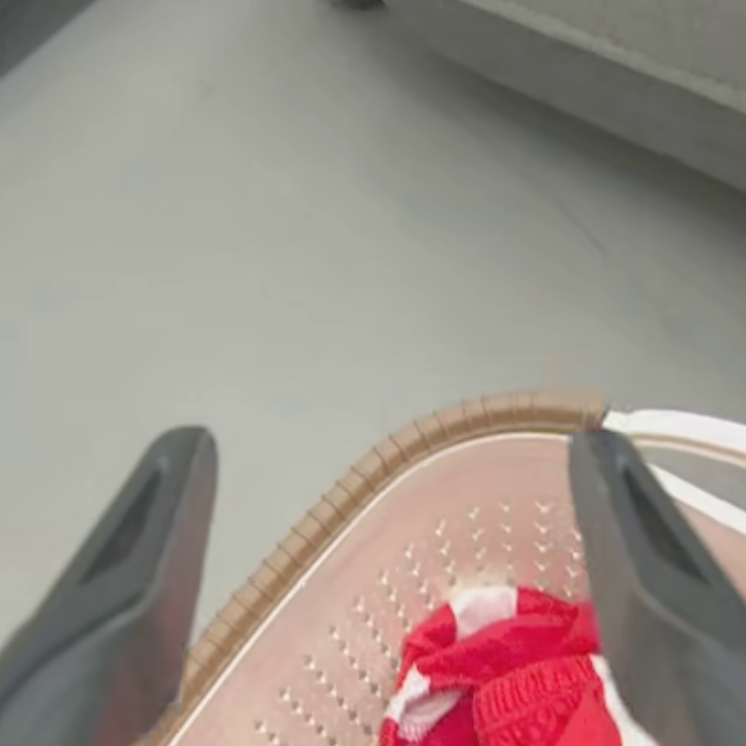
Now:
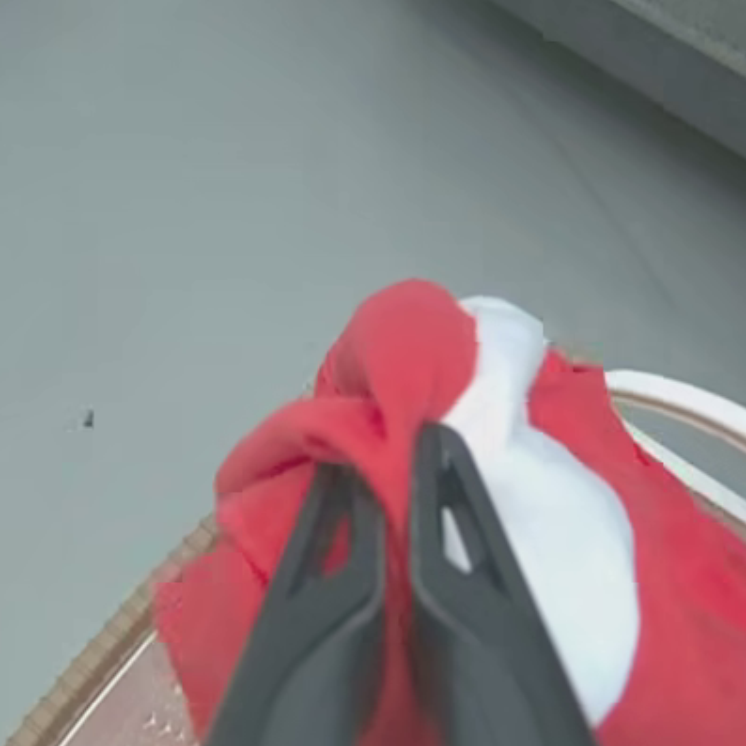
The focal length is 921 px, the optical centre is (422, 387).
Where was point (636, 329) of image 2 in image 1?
[651, 371]
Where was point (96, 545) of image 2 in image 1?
hidden
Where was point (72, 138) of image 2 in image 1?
[80, 250]
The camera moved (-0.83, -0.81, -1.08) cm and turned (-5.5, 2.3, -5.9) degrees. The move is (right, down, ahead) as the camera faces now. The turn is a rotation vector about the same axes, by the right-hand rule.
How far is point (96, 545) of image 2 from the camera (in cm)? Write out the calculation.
Same point in image 1: hidden, so can't triangulate
Depth ≈ 43.7 cm
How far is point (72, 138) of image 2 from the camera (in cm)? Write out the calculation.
Same point in image 1: (80, 250)
Lens distortion: small
Corrected for the turn = (80, 250) rotated by (5.5, -2.3, 5.9) degrees = (51, 117)
Shift in x = 51 - 72 = -21 px
Pixels from centre = 51 - 422 = -371 px
Depth = (focal length · move right - pixels from centre · move ahead) / shift = (921 · (-0.83) - (-371) · (-1.08)) / (-21) = (-764.43 - 400.68) / (-21) = -1165.11 / (-21) = 55.5 cm
